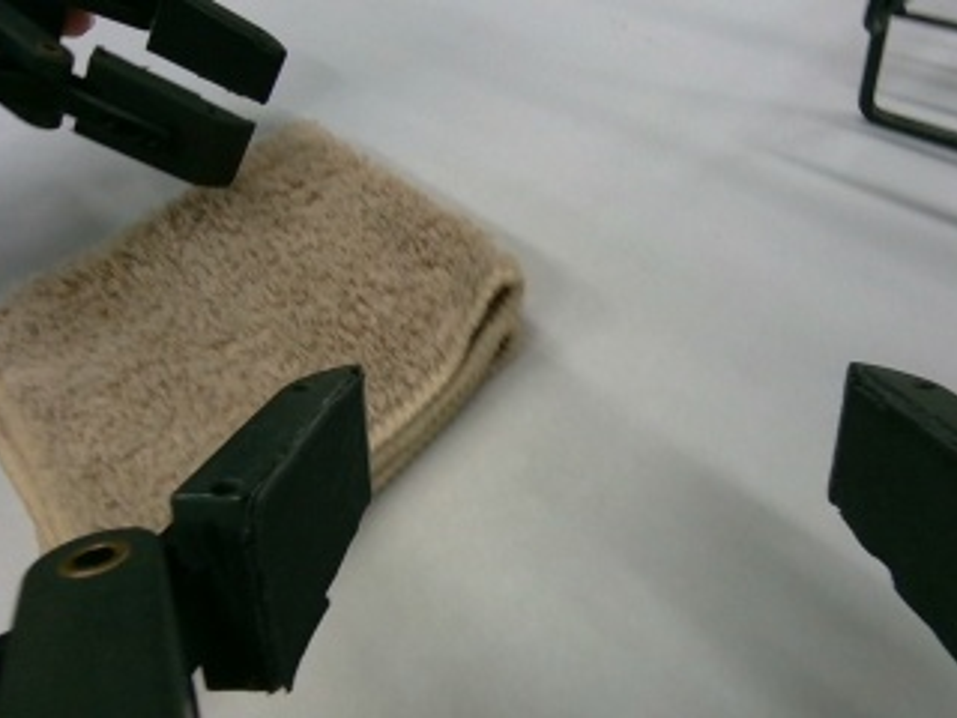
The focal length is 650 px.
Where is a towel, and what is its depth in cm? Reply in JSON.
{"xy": [309, 270], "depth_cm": 18.1}
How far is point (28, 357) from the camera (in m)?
0.184
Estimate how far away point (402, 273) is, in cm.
17.4
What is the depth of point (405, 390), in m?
0.153
